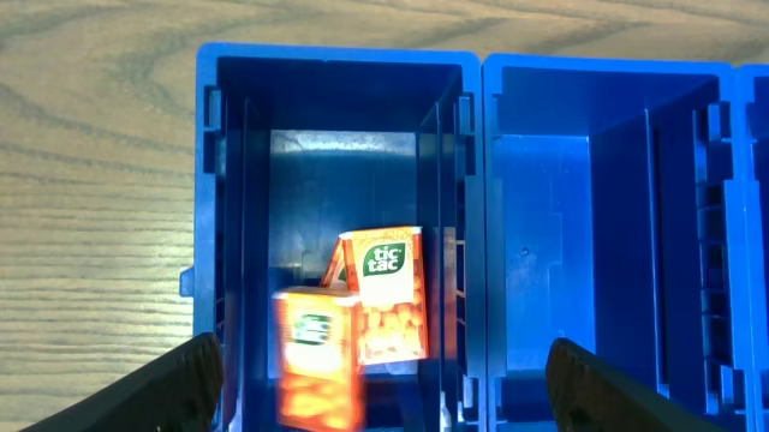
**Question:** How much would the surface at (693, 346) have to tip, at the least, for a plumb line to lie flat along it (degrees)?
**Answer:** 2 deg

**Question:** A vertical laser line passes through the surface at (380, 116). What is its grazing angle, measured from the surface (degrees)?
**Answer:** 2 deg

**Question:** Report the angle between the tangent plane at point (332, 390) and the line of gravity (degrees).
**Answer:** 73 deg

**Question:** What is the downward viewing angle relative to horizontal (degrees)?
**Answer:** 83 deg

